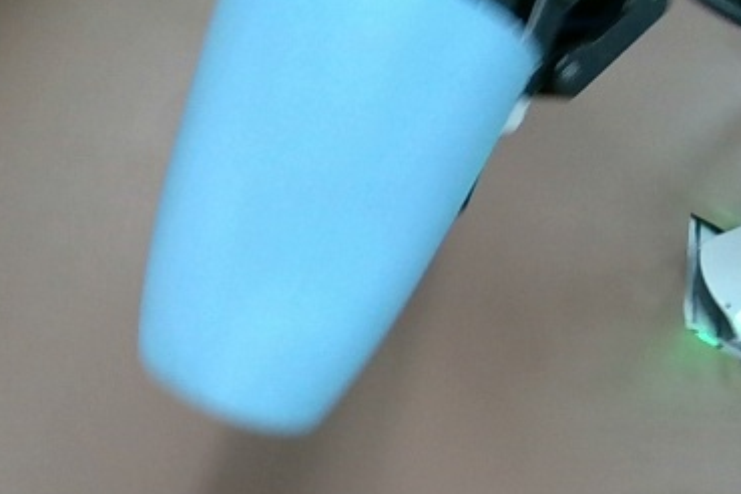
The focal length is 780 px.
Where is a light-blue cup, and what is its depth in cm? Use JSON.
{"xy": [360, 87], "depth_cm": 16.9}
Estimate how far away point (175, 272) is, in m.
0.197
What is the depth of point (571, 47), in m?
0.249
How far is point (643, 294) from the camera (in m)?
0.903
